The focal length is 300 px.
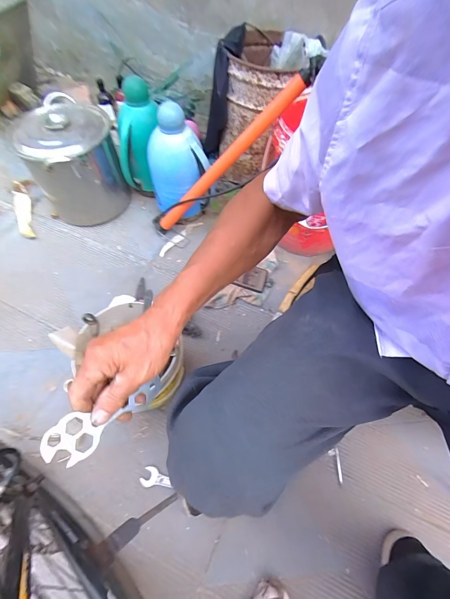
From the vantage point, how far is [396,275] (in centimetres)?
26.6

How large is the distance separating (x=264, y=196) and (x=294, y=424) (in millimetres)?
267

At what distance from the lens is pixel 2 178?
1.107 meters

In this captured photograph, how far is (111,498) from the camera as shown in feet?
2.041

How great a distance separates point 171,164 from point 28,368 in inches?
25.69

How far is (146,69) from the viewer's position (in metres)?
1.225

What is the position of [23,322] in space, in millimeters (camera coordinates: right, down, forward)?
(-556, 62, 823)

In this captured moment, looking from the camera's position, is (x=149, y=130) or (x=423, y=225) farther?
(x=149, y=130)

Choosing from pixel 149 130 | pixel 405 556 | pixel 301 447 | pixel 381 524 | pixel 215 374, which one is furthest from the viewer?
pixel 149 130

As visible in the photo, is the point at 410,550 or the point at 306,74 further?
the point at 306,74

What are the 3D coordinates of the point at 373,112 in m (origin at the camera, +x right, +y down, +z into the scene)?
(0.102, -0.128, 0.205)

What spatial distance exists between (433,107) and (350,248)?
11.8 cm

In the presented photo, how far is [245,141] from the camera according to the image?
2.377ft

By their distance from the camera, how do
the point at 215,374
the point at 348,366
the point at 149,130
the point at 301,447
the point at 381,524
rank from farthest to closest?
the point at 149,130, the point at 381,524, the point at 215,374, the point at 348,366, the point at 301,447

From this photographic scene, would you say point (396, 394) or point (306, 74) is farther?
point (306, 74)

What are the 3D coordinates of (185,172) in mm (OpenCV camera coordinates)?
(-109, -352, 830)

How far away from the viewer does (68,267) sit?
906mm

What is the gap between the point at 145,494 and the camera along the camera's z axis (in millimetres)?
624

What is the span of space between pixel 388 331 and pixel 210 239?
0.224m

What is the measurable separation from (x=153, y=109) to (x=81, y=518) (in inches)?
38.77

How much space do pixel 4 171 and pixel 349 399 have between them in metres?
1.393

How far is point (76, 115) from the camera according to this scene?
2.837 ft

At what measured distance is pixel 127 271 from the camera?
0.913 meters
